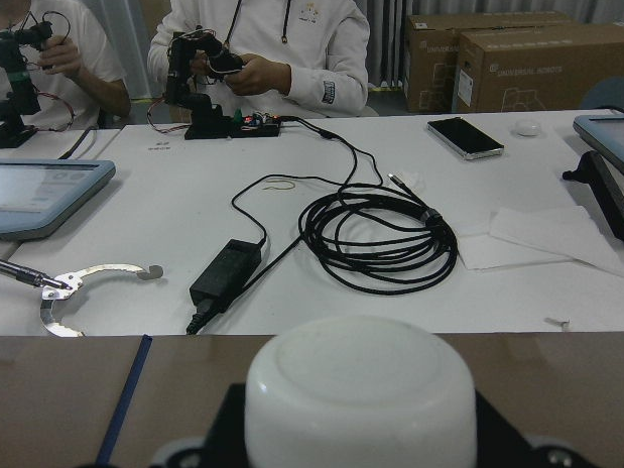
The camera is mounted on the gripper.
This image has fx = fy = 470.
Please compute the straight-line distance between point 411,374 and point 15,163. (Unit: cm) ~95.6 cm
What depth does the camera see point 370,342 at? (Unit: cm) ~12.7 cm
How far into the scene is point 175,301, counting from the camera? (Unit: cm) ~59.4 cm
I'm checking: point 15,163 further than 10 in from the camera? yep
